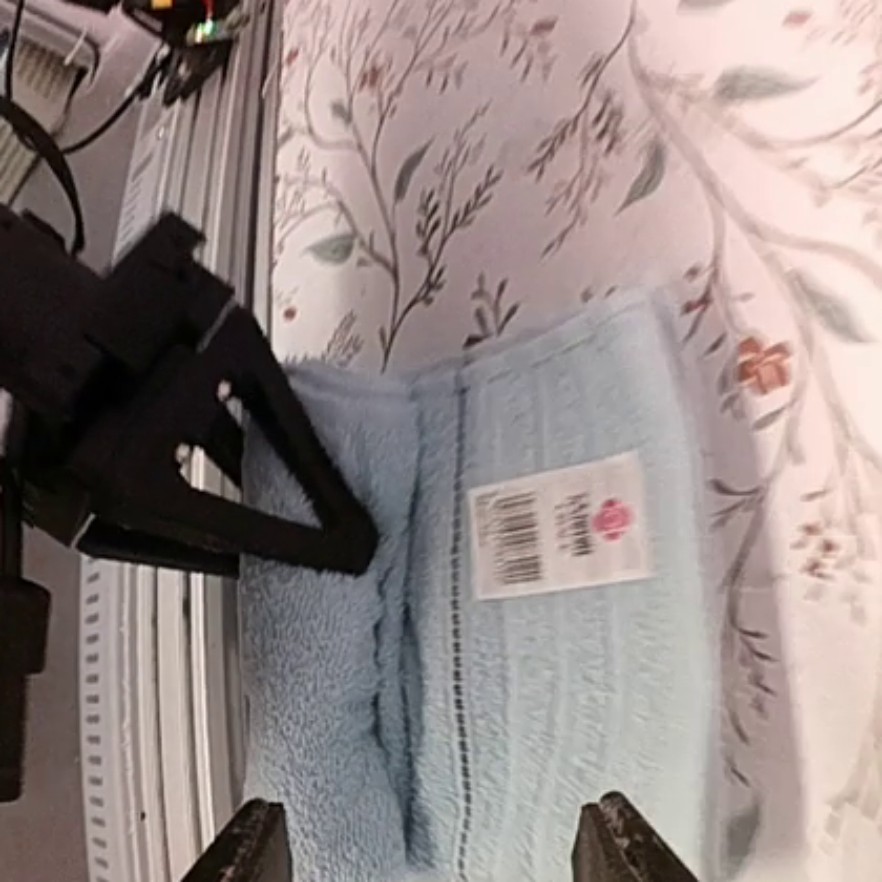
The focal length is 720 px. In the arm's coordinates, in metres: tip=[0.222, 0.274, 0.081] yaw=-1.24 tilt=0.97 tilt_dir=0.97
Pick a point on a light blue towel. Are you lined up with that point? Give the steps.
Light blue towel: at (435, 729)
Going straight down, the gripper lands at: (658, 756)
Gap right in the image ≈ -0.064 m
Gap up in the image ≈ 0.006 m
Image right, in the arm's axes = (cos(yaw), sin(yaw)) = (cos(-1.24), sin(-1.24)) = (0.325, -0.946)
Image up, in the arm's axes = (-sin(yaw), cos(yaw)) = (0.946, 0.325)
Move = gap right · image right + gap up · image up = -0.064 · (0.325, -0.946) + 0.006 · (0.946, 0.325) = (-0.015, 0.062) m
New position = tip + move = (0.222, 0.274) + (-0.015, 0.062) = (0.207, 0.336) m
Distance to move = √((-0.015)² + 0.062²) = 0.064 m
Lined up (within 0.02 m)? 0.064 ≥ 0.02, so no
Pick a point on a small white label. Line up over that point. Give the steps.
Small white label: at (561, 530)
Going straight down, the gripper lands at: (658, 756)
Gap right in the image ≈ -0.024 m
Gap up in the image ≈ 0.058 m
Image right, in the arm's axes = (cos(yaw), sin(yaw)) = (cos(-1.24), sin(-1.24)) = (0.325, -0.946)
Image up, in the arm's axes = (-sin(yaw), cos(yaw)) = (0.946, 0.325)
Move = gap right · image right + gap up · image up = -0.024 · (0.325, -0.946) + 0.058 · (0.946, 0.325) = (0.047, 0.042) m
New position = tip + move = (0.222, 0.274) + (0.047, 0.042) = (0.269, 0.316) m
Distance to move = √(0.047² + 0.042²) = 0.063 m
Lined up before moving (within 0.02 m)? 0.063 ≥ 0.02, so no
